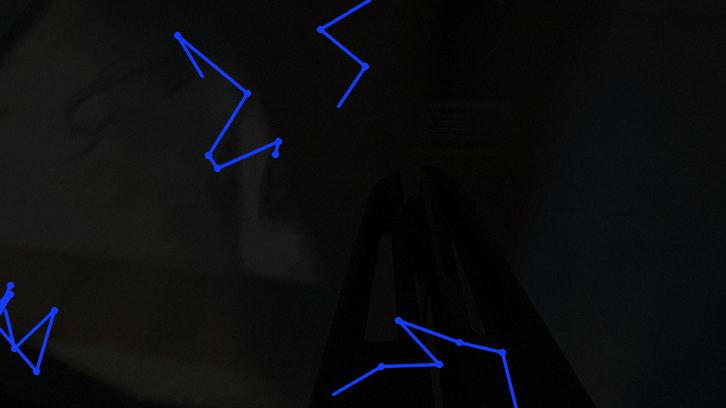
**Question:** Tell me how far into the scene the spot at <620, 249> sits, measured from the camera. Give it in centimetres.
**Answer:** 115.8

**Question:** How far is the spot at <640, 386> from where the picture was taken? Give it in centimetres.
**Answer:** 100.5

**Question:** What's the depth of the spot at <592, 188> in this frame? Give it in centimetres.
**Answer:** 124.9

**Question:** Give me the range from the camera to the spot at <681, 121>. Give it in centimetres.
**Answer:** 131.1

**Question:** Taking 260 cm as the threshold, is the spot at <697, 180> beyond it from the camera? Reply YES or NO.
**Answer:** NO.

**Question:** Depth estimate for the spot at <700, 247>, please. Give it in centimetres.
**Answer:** 113.5

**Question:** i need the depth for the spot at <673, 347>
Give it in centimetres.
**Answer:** 103.4

